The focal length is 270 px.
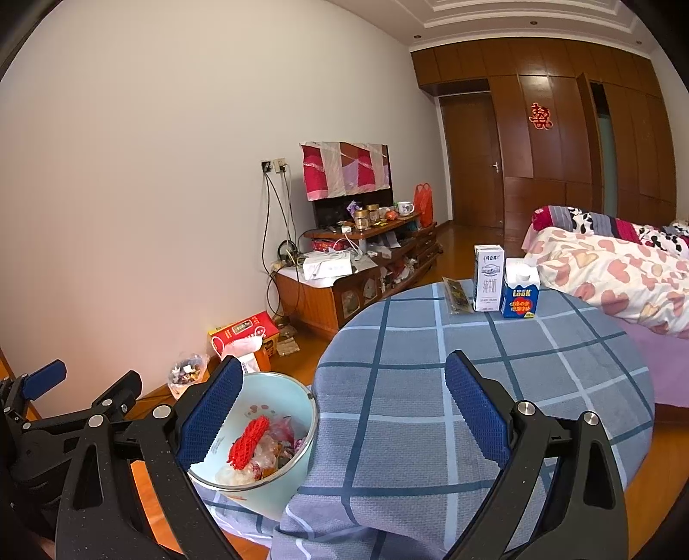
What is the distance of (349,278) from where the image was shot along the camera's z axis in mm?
1419

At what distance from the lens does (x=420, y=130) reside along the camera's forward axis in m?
2.899

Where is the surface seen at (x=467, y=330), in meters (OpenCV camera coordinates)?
(0.228, 0.085, 0.440)

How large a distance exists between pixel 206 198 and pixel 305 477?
4.462ft

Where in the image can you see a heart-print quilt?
(612, 276)

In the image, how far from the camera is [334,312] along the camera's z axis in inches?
54.67

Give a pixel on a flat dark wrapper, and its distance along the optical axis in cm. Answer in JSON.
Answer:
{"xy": [455, 295], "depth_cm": 52.9}

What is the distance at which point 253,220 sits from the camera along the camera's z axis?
1465mm

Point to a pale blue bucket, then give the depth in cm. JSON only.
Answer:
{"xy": [297, 401], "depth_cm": 38.9}

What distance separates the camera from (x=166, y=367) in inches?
45.21

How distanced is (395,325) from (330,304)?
2.981ft

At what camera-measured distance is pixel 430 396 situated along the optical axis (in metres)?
0.319

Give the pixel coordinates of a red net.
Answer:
(248, 442)

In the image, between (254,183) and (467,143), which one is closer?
(254,183)

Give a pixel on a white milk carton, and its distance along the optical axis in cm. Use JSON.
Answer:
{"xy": [489, 278], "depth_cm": 45.6}

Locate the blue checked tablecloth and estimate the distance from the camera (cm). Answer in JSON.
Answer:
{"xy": [413, 391], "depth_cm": 33.3}

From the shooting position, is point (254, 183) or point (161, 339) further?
point (254, 183)

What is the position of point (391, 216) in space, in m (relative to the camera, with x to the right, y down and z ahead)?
(0.339, -0.443, 1.727)

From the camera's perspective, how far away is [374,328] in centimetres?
48.8

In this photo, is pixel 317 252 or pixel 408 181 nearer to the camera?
pixel 317 252

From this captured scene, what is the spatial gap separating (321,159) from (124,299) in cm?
135.4

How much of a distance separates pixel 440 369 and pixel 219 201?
1353mm

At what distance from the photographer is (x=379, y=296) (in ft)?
5.539
